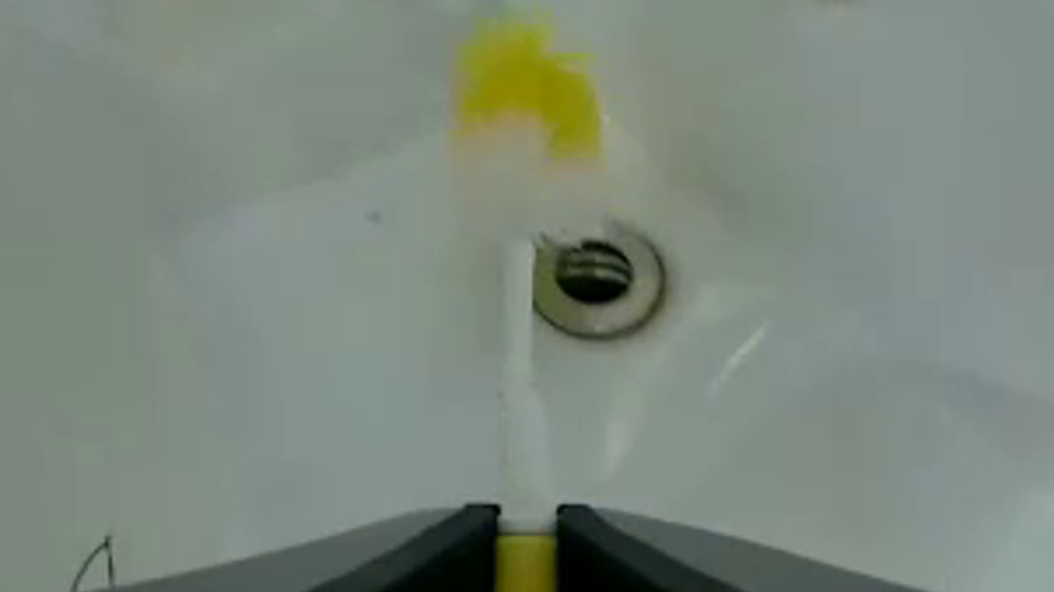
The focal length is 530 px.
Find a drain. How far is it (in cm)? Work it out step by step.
Position in the image: (597, 288)
Endpoints: (537, 281), (663, 281)
Size in the image = 663 − 537 = 126 px
Real size ≈ 5.4 cm
Distance = focal length × real size / size in the image = 530 × 5.4 / 126 = 22.7 cm
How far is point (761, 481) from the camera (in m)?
0.175
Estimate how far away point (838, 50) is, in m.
0.175
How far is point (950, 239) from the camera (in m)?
0.162
